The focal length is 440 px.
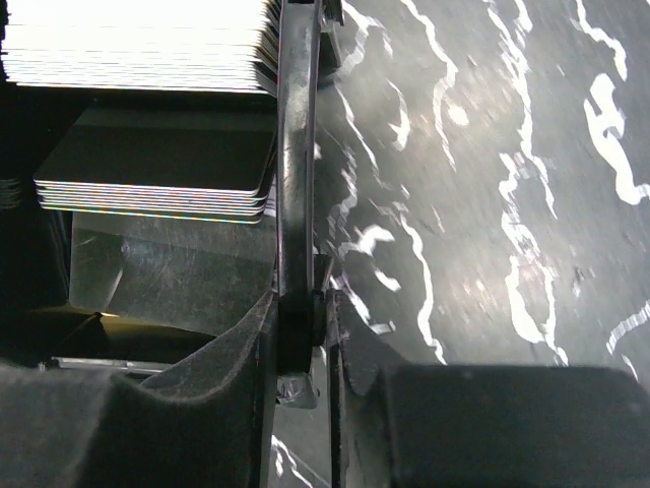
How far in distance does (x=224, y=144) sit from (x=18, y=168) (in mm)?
72

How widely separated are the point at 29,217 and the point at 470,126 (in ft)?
0.58

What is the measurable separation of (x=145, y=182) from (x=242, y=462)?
0.10 meters

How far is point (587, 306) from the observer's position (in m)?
0.20

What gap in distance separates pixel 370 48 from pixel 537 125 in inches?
3.06

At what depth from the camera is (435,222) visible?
0.644 ft

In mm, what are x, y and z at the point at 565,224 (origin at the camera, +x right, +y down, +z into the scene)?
(105, -9, 191)

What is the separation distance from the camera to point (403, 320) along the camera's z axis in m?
0.21

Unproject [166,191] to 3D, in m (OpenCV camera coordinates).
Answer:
(-0.054, -0.018, 0.150)

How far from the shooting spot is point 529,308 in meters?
0.20

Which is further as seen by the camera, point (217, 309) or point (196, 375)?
point (217, 309)

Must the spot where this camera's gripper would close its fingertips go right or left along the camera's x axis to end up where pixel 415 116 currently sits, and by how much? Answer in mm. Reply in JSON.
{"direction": "right", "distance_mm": 47}

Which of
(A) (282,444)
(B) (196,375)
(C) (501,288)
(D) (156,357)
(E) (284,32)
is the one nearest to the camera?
(B) (196,375)

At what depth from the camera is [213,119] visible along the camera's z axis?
16.3cm

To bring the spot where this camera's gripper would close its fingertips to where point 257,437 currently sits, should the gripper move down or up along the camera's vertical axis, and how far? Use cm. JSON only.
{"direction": "down", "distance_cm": 2.4}

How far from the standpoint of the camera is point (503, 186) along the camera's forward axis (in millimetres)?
191

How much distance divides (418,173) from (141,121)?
0.11 meters

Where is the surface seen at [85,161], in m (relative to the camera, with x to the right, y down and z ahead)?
(-0.085, -0.029, 0.155)

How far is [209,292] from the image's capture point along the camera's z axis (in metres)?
0.19

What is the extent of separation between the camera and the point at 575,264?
19.4cm

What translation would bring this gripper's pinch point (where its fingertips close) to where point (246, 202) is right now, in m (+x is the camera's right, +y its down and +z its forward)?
(-0.019, -0.033, 0.001)

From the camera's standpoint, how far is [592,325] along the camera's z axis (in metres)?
0.20

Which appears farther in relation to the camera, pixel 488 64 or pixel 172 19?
pixel 488 64

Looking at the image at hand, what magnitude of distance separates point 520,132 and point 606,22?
53 mm

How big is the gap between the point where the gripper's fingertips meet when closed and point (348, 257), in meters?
0.06

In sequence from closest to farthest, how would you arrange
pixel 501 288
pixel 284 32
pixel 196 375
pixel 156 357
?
pixel 196 375 < pixel 284 32 < pixel 156 357 < pixel 501 288

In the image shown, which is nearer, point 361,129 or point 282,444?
point 361,129
